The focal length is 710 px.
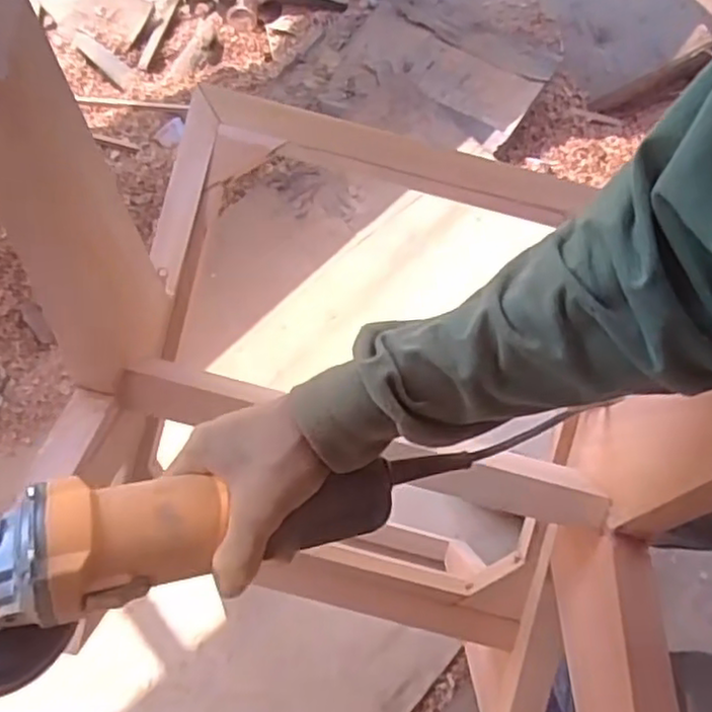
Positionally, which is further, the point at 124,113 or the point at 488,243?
the point at 124,113

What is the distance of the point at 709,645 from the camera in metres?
1.20

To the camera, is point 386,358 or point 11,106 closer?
point 11,106

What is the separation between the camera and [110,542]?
397 mm

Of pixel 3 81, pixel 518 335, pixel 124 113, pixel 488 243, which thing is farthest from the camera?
pixel 124 113

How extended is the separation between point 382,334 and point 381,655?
85.5cm

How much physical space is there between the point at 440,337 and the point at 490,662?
0.49m

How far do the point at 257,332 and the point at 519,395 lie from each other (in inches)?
35.35

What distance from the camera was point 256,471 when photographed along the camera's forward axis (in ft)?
1.33

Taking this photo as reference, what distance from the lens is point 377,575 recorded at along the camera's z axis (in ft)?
2.40

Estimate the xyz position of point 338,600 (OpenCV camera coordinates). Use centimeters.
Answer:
(-1.7, 23.8, 72.8)

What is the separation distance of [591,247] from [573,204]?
32.4cm

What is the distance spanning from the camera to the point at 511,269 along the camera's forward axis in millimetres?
411

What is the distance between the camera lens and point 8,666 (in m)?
0.42

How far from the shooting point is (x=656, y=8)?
177.2 centimetres

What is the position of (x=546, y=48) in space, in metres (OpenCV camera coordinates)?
(0.459, -0.741, 1.643)

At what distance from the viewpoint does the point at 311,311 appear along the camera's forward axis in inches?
50.54

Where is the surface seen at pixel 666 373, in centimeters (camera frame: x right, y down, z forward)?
(15.8, 0.8, 36.5)

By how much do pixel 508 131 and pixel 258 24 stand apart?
2.375ft

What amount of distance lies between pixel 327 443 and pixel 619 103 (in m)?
1.67

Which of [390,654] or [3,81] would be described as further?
[390,654]

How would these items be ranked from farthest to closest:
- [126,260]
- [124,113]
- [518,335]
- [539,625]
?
[124,113]
[539,625]
[126,260]
[518,335]

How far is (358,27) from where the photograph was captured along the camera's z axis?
5.262 ft
